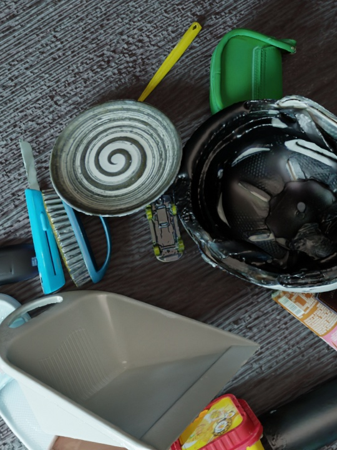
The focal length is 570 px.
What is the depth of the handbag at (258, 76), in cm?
78.2
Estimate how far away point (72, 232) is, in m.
0.739
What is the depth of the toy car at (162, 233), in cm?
77.9
